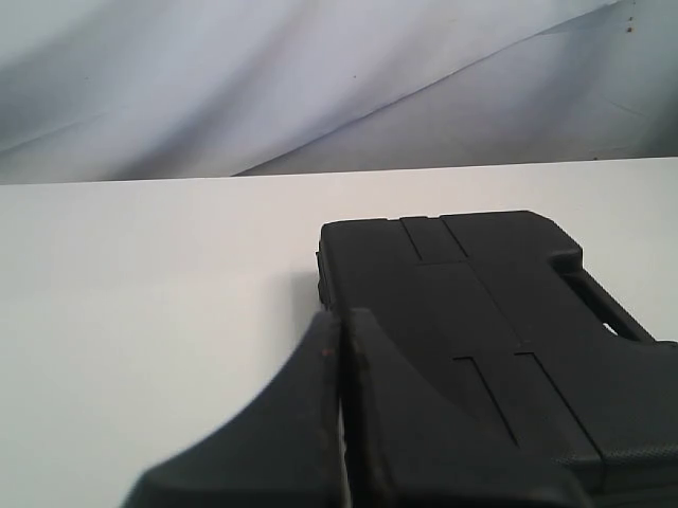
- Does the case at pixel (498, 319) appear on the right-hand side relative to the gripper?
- Yes
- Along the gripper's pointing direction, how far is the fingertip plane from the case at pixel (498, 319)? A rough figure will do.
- 19 cm
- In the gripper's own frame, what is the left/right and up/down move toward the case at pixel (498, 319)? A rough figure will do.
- 10 cm right / 10 cm down
